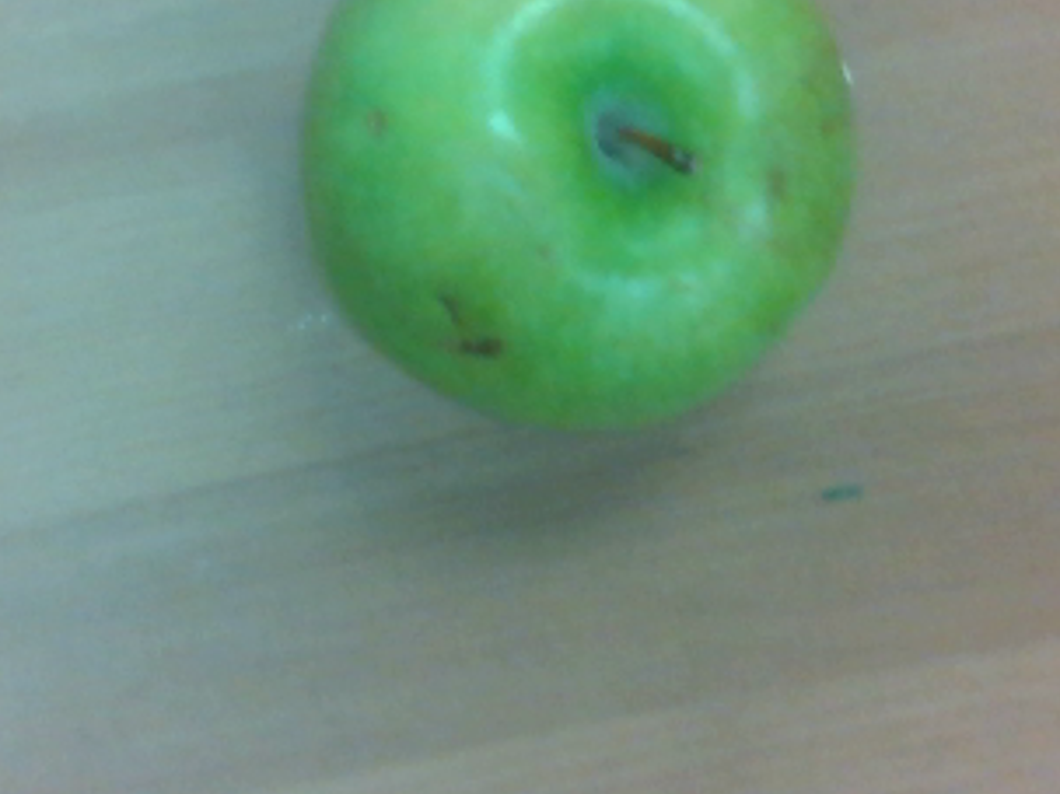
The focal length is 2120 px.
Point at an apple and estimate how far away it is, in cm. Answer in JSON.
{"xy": [578, 155], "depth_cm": 25.9}
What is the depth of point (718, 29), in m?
0.264
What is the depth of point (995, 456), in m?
0.305
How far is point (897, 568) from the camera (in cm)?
30.4
